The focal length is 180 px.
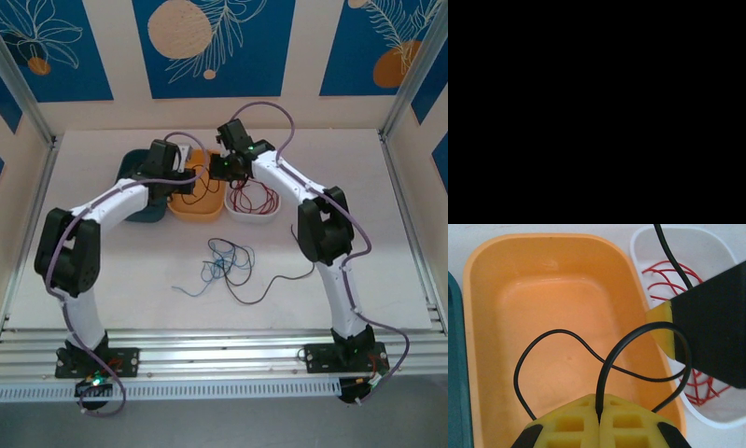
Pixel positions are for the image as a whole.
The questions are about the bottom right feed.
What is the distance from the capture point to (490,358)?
6.45 inches

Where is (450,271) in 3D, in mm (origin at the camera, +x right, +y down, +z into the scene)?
(-173, -76, 214)

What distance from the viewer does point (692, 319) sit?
9.3 cm

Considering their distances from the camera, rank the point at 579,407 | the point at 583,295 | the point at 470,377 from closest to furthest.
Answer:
the point at 579,407
the point at 470,377
the point at 583,295

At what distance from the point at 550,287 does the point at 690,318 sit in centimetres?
18.6

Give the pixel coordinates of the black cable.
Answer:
[559,331]

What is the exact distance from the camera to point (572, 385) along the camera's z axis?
0.207 m

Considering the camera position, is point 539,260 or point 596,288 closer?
point 539,260

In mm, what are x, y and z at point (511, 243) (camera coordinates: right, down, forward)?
(-84, -91, 177)

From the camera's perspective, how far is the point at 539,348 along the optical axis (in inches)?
8.24

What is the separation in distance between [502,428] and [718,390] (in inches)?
10.52

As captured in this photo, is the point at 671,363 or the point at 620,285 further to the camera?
the point at 620,285

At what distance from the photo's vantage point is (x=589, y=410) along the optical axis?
2.89 inches

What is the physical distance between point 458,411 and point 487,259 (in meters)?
0.146

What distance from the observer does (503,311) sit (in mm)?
208

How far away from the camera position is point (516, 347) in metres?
0.203

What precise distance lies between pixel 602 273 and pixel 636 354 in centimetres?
11.2

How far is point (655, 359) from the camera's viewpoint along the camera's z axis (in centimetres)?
18.4
